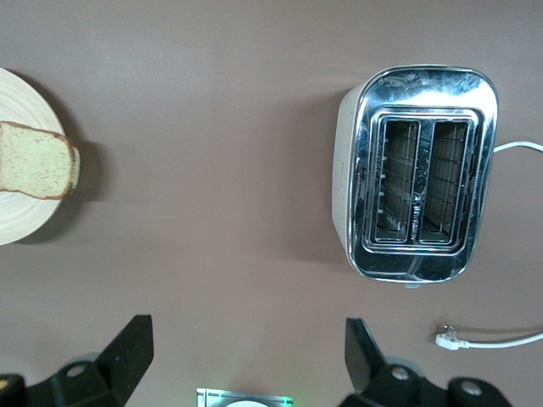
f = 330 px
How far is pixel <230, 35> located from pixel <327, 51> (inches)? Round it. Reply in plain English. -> Around 6 in, point to point.
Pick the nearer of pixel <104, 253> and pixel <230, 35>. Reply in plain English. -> That's pixel <230, 35>.
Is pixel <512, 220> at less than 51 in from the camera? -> yes
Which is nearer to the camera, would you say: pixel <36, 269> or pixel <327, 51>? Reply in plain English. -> Pixel <327, 51> is nearer.
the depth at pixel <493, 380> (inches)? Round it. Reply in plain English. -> That's 25 in.
